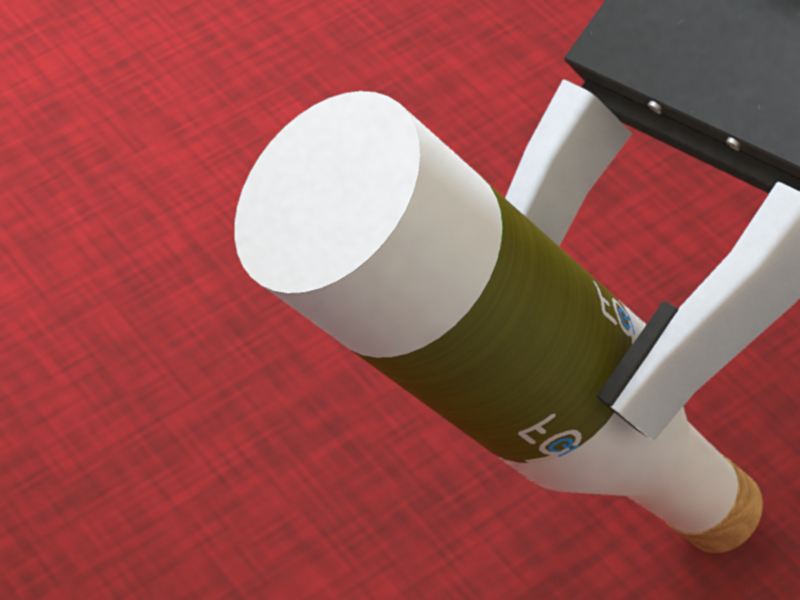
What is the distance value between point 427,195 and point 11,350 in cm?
29.6

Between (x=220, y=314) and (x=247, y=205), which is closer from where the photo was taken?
(x=247, y=205)

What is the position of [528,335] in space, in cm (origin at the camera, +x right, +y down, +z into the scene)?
(3.5, 1.0, 57.8)

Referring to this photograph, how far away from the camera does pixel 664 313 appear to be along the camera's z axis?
604 millimetres

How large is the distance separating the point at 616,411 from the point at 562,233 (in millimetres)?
84

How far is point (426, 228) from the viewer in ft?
1.772

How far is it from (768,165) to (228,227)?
0.894 ft

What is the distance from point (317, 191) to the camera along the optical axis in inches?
21.86

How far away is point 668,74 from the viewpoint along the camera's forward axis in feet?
2.105

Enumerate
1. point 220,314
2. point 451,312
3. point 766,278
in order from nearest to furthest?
point 451,312 → point 766,278 → point 220,314

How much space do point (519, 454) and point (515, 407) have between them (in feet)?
0.094

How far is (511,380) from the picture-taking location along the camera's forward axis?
584mm

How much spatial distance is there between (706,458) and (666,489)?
19 millimetres

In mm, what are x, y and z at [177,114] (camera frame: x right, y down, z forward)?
(-92, -76, 866)

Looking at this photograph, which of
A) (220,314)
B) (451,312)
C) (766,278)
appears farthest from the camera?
(220,314)

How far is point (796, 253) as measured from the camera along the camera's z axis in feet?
1.958

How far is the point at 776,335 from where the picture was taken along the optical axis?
77.9 centimetres

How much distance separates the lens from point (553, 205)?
0.662 m

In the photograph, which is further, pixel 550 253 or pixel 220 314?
pixel 220 314

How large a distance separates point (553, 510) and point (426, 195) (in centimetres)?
22.3

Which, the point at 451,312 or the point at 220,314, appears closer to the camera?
the point at 451,312

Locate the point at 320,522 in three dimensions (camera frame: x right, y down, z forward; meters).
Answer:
(-0.028, 0.078, 0.733)

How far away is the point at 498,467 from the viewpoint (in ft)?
2.445
